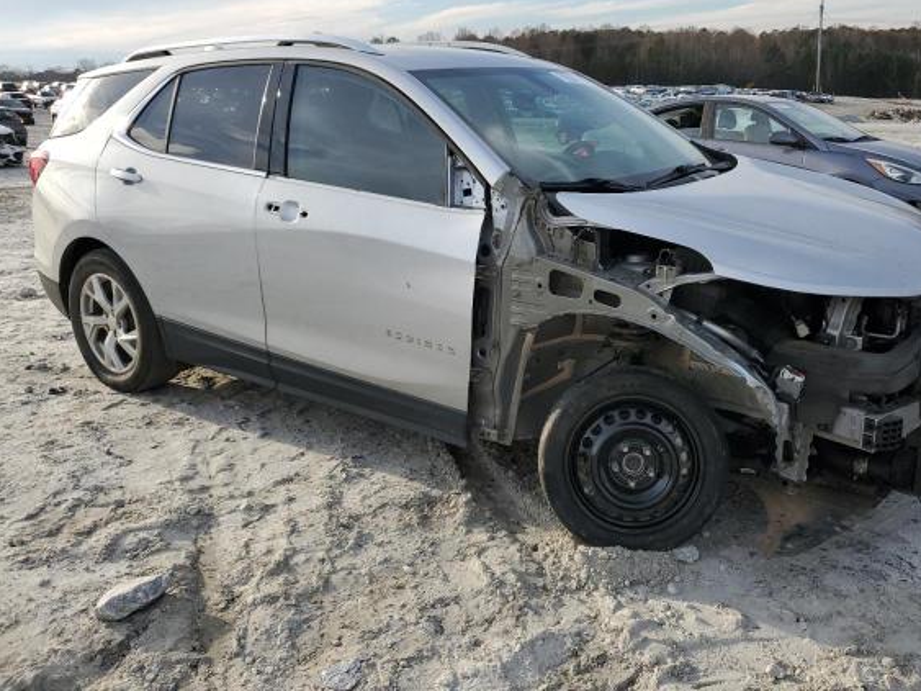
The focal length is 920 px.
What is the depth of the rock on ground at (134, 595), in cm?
322.7
